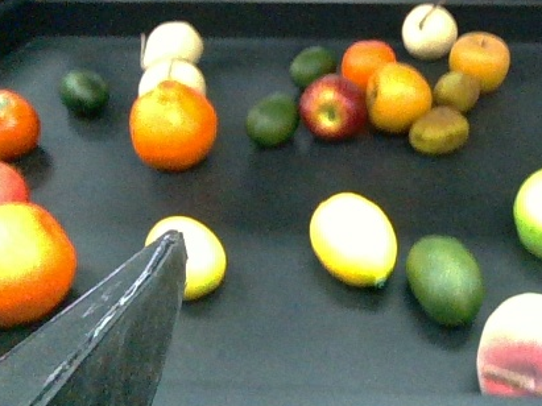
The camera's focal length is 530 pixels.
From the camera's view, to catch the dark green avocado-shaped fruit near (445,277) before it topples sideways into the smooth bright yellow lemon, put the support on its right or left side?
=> Left
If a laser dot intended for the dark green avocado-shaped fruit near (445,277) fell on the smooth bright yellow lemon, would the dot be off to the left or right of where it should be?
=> Left
